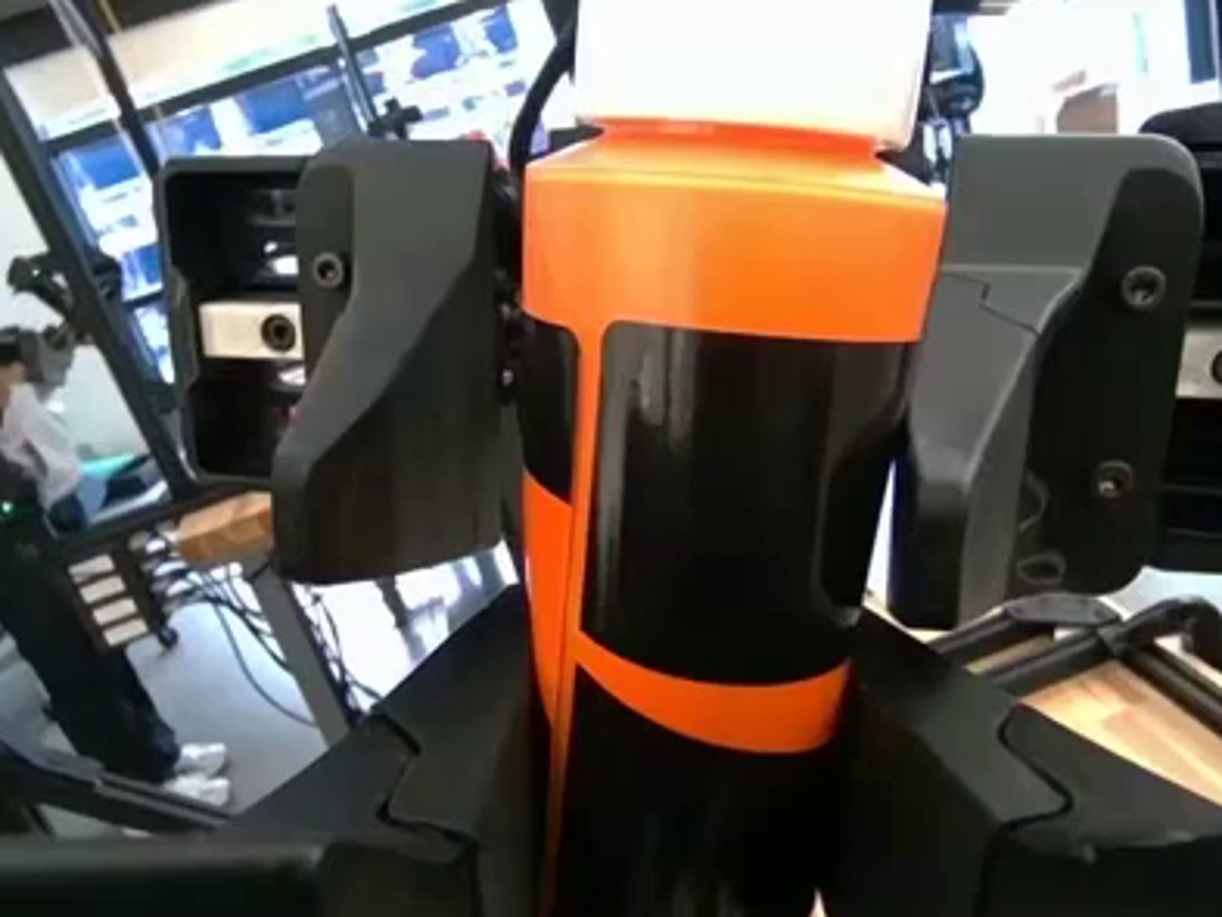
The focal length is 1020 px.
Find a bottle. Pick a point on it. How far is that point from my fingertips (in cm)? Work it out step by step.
Where the fingertips would meet: at (687, 632), depth ≈ 10.9 cm
Bottle: at (729, 234), depth ≈ 6.7 cm
Forward = object depth - fingertip depth = 6.7 - 10.9 = -4.2 cm
Right of the fingertips ≈ -0.1 cm
Down from the fingertips ≈ -3.3 cm
Total distance = √(forward² + right² + down²) = √((-4.2)² + (-0.1)² + (-3.3)²) = 5.3 cm
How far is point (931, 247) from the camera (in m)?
0.073
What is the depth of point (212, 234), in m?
0.171
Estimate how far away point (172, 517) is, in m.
1.726
